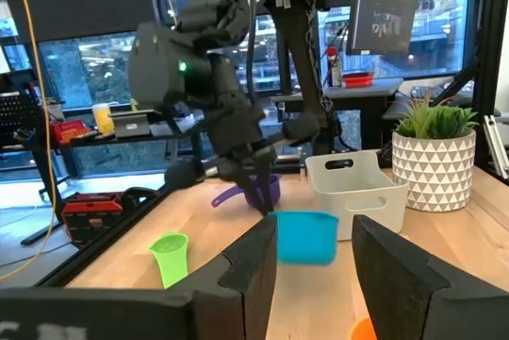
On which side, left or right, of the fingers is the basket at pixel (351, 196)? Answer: Easy: right.
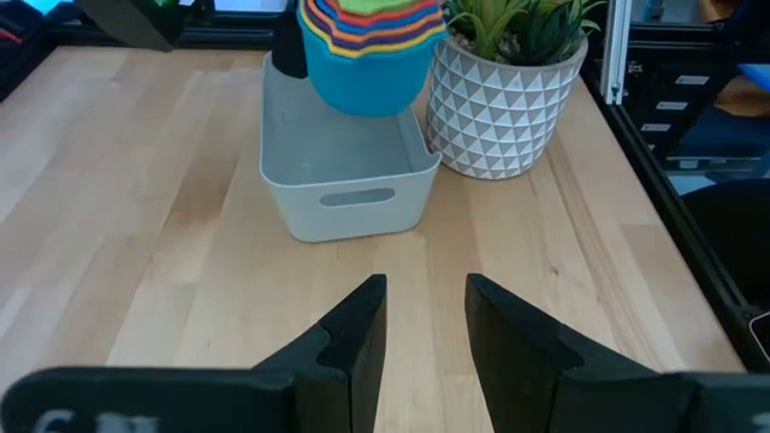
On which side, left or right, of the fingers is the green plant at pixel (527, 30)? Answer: Easy: right.
